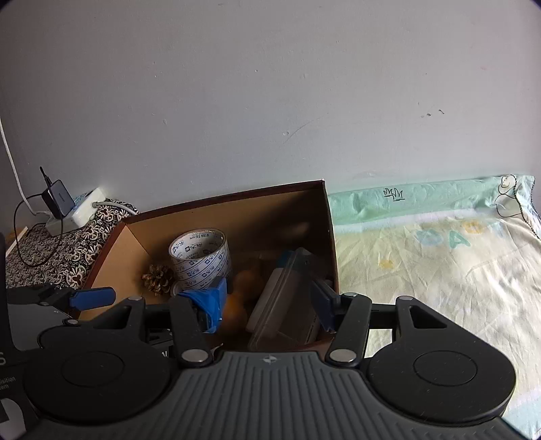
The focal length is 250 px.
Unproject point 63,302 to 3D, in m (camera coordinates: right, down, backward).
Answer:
(-0.160, 0.062, -0.137)

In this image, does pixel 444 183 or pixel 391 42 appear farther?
pixel 444 183

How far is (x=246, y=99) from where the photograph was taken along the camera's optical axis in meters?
0.301

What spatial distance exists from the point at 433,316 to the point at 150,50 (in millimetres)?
393

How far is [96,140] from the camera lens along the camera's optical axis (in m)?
0.352

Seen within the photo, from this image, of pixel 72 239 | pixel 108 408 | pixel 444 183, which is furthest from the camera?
pixel 72 239

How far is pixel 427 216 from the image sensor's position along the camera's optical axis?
1.133 ft

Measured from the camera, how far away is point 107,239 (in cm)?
35.4

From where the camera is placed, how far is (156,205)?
1.421 feet

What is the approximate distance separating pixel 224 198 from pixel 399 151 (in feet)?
0.839

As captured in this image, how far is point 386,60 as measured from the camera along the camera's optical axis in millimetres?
243

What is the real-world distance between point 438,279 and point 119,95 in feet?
1.707

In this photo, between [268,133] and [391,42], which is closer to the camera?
[391,42]

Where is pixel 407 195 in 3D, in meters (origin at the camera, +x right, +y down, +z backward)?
(0.202, -0.038, -0.335)

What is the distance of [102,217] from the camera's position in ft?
1.215

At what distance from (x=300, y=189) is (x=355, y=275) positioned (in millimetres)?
132

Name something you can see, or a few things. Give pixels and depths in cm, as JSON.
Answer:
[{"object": "pale sheet", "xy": [439, 270], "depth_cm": 27.0}]

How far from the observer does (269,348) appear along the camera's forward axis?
0.766 feet
